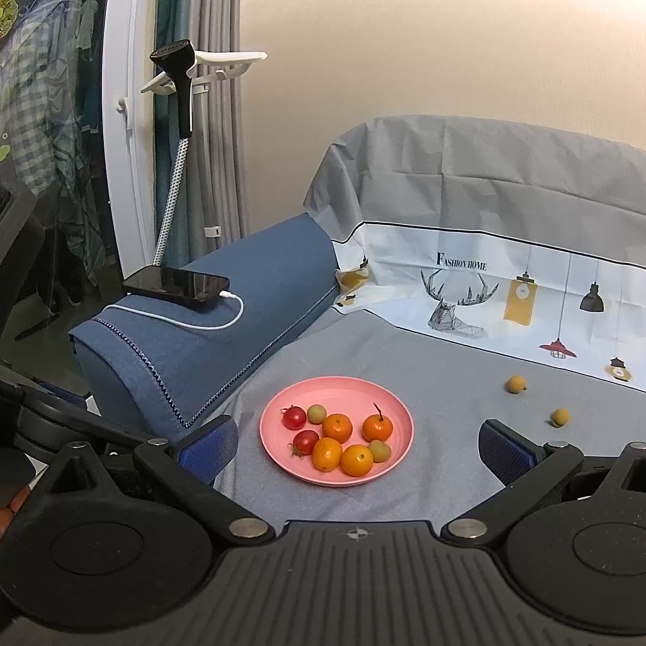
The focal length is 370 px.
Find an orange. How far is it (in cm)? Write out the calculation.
Position in the image: (358, 458)
Edges: (340, 460), (373, 460)
Apparent size = 373 − 340 = 33 px
Real size ≈ 3.8 cm
Depth = focal length × real size ÷ apparent size = 370 × 3.8 ÷ 33 = 42.6 cm
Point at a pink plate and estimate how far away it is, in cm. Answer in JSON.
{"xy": [347, 395], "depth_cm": 54.2}
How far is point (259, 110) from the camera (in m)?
1.021
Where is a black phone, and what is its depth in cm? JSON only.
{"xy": [187, 288], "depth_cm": 47.7}
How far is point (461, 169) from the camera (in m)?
0.749
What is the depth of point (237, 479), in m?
0.401
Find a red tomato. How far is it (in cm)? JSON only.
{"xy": [294, 418], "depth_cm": 47.7}
